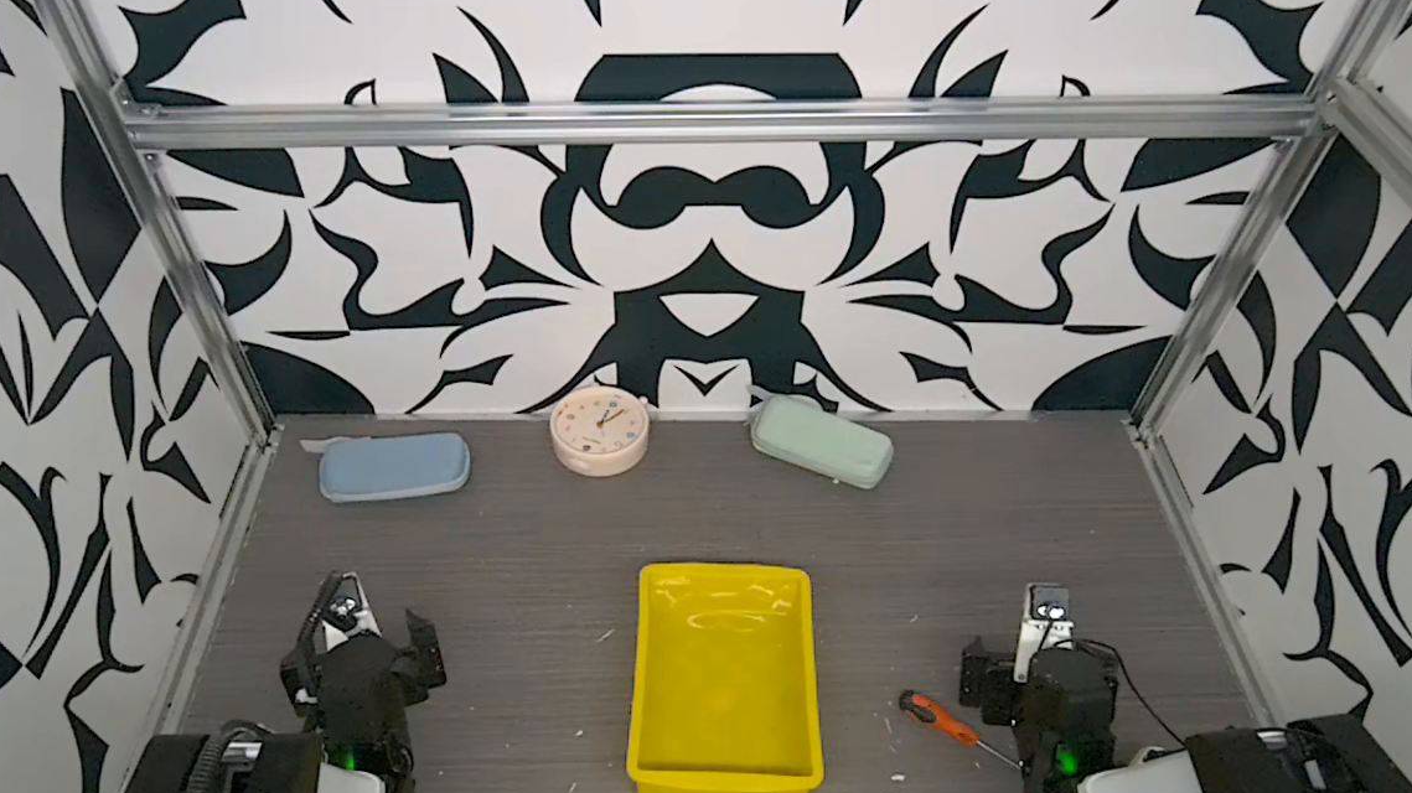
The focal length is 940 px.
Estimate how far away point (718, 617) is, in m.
1.050
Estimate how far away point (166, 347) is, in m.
1.069
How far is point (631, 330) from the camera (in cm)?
117.5
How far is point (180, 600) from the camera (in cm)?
111.3
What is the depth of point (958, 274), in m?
1.122
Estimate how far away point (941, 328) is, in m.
1.179
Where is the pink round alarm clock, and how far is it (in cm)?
(599, 434), 118.3 cm
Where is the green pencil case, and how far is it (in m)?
(797, 430), 1.195 m
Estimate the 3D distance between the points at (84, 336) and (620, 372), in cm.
59.4
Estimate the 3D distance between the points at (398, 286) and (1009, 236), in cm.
72.1
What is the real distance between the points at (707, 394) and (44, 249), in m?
0.746
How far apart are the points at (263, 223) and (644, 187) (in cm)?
43.0
